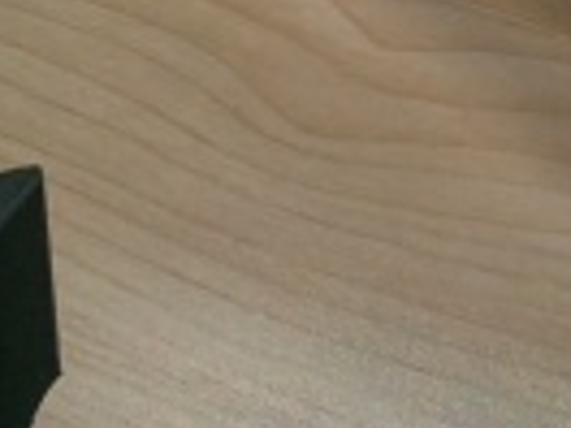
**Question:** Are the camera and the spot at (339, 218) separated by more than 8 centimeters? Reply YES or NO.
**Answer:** YES

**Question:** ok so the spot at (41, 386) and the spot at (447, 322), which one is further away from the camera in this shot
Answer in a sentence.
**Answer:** Ranking the spot at (41, 386) and the spot at (447, 322) by depth, the farther comes out as the spot at (447, 322).

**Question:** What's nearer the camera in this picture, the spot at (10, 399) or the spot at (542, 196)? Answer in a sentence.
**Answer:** The nearer to the camera, of the spot at (10, 399) and the spot at (542, 196), is the spot at (10, 399).

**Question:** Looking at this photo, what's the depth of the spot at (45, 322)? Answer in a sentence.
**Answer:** The z-distance from the camera to the spot at (45, 322) is 9.9 centimeters.

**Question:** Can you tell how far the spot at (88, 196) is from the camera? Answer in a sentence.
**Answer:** In camera coordinates, the spot at (88, 196) has a depth of 16.1 centimeters.

